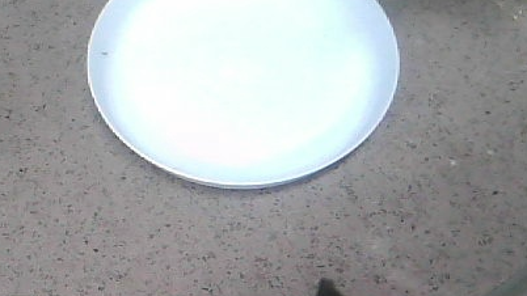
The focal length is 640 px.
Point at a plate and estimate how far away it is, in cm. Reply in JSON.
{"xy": [243, 59], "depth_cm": 39.7}
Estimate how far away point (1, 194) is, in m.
0.365
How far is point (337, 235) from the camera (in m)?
0.344
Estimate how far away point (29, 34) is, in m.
0.421
